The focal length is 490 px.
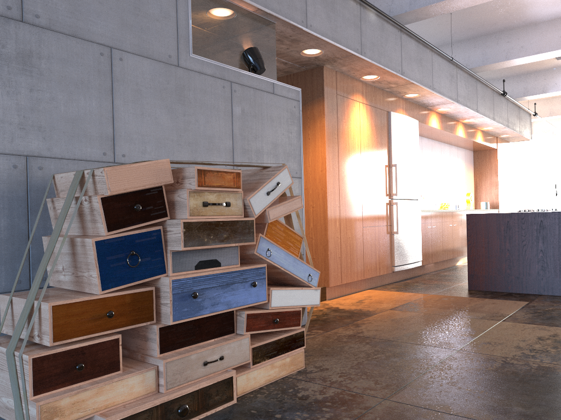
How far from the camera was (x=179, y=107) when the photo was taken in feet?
10.9

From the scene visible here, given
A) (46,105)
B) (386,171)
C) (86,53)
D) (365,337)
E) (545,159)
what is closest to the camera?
(46,105)

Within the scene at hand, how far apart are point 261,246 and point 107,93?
130cm

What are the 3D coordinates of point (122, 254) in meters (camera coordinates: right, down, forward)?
(-0.81, 0.15, 2.19)

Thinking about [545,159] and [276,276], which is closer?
[276,276]

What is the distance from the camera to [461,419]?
7.48ft

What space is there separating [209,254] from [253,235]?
28cm

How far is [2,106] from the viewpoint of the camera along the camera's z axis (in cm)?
243

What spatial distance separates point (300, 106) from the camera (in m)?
4.40

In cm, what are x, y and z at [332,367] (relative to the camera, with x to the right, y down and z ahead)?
(20, 95, 311)

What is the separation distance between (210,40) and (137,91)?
3.01 ft

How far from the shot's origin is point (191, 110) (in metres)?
3.39

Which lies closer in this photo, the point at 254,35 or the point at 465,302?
the point at 254,35

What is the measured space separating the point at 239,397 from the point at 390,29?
4817 mm

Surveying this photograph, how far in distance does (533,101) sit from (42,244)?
44.0 feet

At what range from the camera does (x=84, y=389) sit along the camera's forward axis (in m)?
1.99

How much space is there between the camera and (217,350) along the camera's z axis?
253cm

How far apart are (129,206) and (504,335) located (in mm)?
3025

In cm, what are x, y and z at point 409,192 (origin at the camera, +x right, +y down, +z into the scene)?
(161, -41, 720)

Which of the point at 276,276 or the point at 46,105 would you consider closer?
the point at 46,105

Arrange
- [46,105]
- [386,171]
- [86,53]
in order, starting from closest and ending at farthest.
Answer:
[46,105] → [86,53] → [386,171]

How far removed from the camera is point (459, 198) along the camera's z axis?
11.1 meters

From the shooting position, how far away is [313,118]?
568cm
